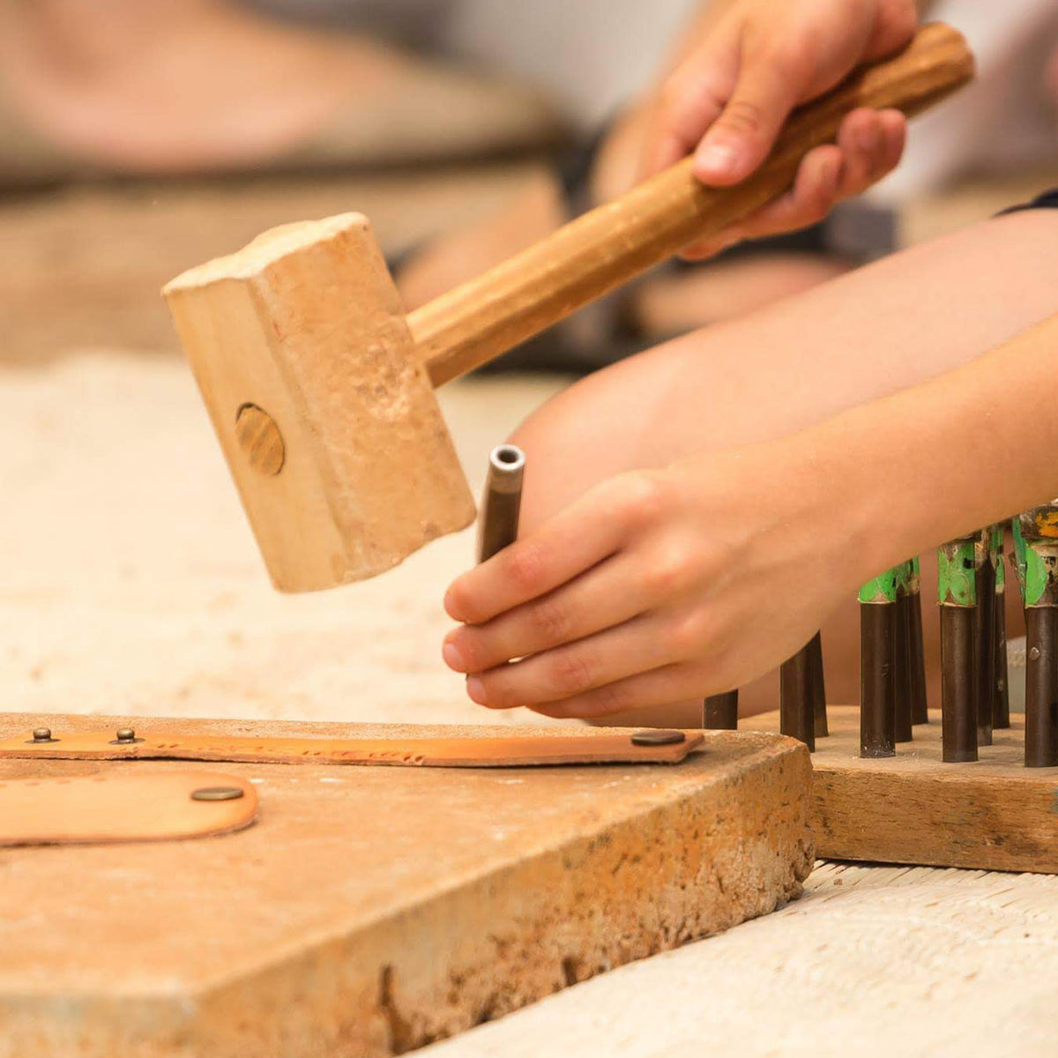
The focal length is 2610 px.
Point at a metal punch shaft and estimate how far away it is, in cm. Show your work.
Location: (958, 649)
Edges: (958, 539), (958, 763)
Apparent span = 763 - 539 = 224 px
Actual span ~ 7.8 cm
Distance = focal length * actual span / apparent span = 2610 * 7.8 / 224 = 90.9 cm
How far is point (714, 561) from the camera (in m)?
0.81
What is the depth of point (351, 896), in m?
0.70
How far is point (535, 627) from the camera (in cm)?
82.0
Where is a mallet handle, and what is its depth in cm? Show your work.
Location: (661, 217)
Edges: (420, 353), (966, 48)
Apparent span = sqrt((966 - 420)**2 + (353 - 48)**2) = 625 px
Actual span ~ 23.8 cm
Distance = focal length * actual span / apparent span = 2610 * 23.8 / 625 = 99.4 cm
